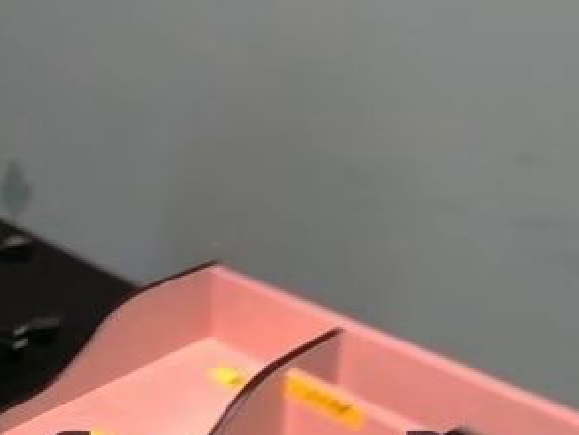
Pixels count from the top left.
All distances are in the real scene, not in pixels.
distance from point (105, 160) to point (36, 378): 26.8 cm.
distance from point (428, 4) to point (211, 270): 23.7 cm.
distance from point (448, 254) to point (312, 26): 20.4 cm.
point (428, 4) depth value: 54.6 cm.
point (105, 160) distance from viewpoint: 81.0 cm.
lens-to-point (211, 270) distance: 53.1 cm.
point (282, 150) z distance from camera: 65.7 cm.
